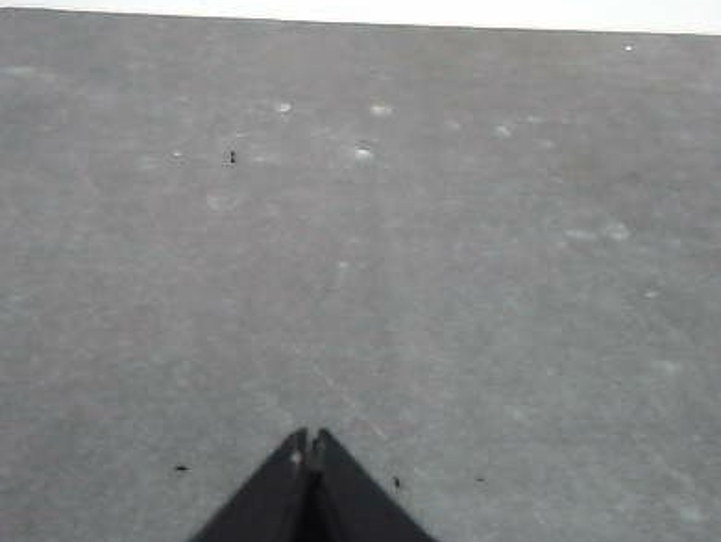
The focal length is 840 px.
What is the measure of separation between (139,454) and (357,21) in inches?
21.20

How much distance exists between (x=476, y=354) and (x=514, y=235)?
0.105m

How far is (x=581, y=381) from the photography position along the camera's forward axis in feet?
1.099

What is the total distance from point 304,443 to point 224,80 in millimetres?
492

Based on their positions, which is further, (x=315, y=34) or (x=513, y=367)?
(x=315, y=34)

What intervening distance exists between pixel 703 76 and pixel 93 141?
1.497 feet

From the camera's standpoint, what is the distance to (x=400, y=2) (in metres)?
0.730

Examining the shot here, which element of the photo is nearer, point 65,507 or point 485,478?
point 65,507

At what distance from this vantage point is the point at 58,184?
443mm

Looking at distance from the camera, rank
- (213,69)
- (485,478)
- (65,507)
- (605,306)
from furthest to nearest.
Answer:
(213,69) → (605,306) → (485,478) → (65,507)

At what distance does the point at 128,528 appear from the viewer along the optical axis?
0.835 feet

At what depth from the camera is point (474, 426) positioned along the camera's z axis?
1.009ft

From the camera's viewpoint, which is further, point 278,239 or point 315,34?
point 315,34

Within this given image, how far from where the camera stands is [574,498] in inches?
11.11

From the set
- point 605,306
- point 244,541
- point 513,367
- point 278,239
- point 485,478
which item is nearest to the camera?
point 244,541

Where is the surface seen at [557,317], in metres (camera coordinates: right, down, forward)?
(0.085, 0.020, 0.372)

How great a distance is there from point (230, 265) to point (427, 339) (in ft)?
0.329

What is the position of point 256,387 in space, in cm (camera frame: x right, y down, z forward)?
(-4.0, 4.4, 31.5)

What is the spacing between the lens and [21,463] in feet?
0.895

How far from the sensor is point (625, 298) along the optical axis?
0.389m

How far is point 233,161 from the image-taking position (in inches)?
18.92

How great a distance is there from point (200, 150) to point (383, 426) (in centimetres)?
25.0

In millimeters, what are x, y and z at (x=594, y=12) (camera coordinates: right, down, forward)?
(201, -223, 746)
